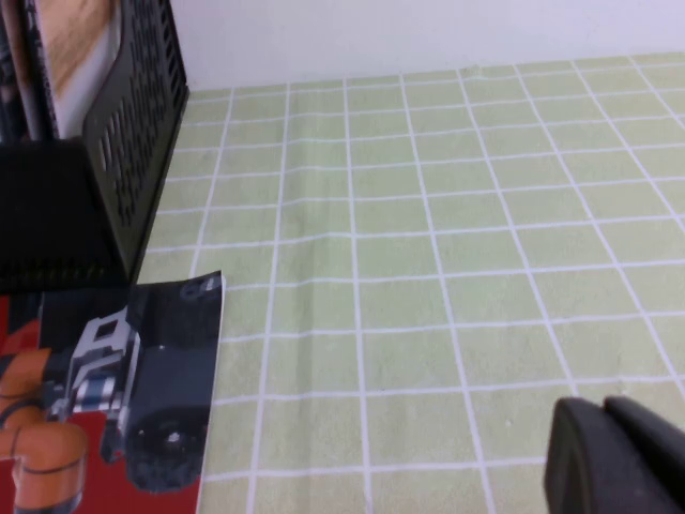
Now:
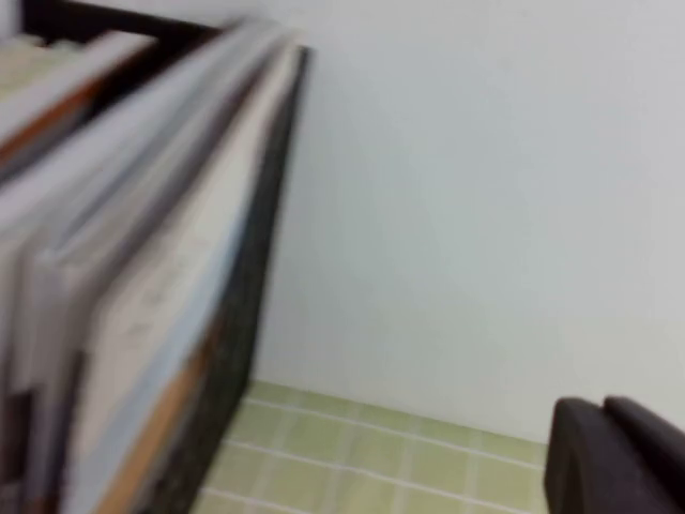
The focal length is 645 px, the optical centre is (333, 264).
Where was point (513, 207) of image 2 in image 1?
out of view
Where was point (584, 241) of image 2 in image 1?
out of view
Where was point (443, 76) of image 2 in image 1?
out of view
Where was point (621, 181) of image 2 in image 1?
out of view
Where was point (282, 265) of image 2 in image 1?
out of view
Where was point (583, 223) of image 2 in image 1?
out of view
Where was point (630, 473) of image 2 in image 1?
on the gripper
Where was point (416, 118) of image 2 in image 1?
out of view
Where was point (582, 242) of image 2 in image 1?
out of view
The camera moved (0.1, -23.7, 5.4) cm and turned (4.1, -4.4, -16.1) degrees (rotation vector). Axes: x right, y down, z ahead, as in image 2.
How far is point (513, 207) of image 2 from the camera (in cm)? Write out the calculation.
Match in image 1: out of view, so can't triangulate
Depth by eye ≈ 43.2 cm
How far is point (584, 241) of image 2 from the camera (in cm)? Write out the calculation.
Match in image 1: out of view, so can't triangulate
Depth by eye ≈ 43.4 cm
